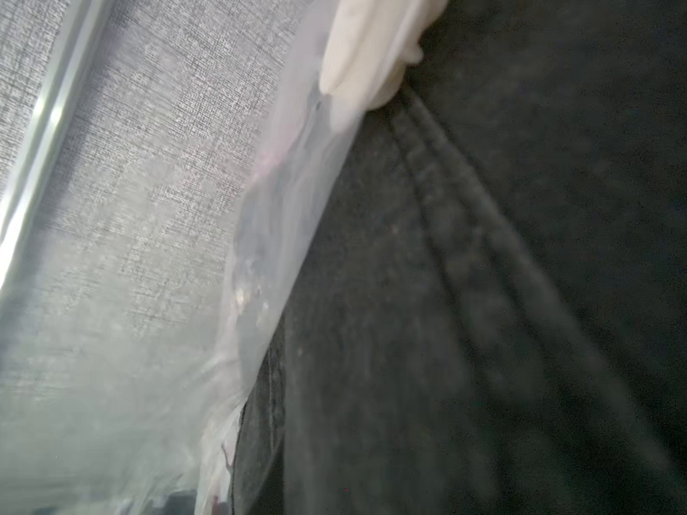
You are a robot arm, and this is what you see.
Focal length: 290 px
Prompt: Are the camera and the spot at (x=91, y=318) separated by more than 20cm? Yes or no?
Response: Yes.

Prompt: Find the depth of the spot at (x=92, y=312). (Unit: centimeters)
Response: I'd estimate 48.7cm.

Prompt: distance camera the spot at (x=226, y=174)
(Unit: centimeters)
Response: About 53.7cm from the camera.

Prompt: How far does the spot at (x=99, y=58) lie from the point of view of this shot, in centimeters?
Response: Close to 39.8cm.

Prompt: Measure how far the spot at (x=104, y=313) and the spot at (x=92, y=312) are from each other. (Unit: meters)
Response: It's about 0.017m.

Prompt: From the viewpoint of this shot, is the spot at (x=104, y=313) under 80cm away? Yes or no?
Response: Yes.

